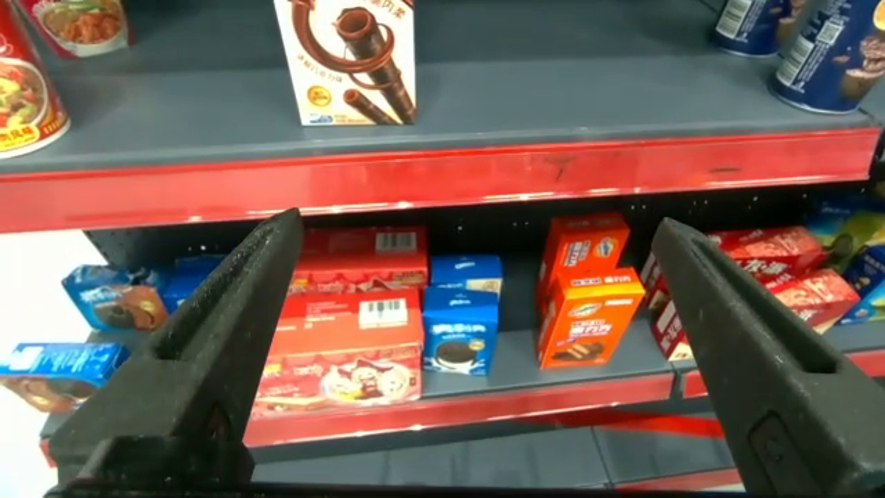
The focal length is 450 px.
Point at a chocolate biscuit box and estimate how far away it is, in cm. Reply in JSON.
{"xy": [349, 36], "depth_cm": 28.7}
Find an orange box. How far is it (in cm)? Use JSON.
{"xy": [595, 298], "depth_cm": 55.8}
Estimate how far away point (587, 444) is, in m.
0.896
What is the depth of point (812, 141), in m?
0.328
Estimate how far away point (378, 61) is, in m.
0.299
